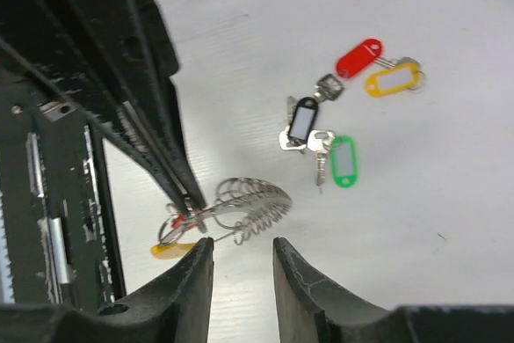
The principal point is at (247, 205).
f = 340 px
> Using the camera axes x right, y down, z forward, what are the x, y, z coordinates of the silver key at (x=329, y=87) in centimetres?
(7.7, -11.1, 32.3)
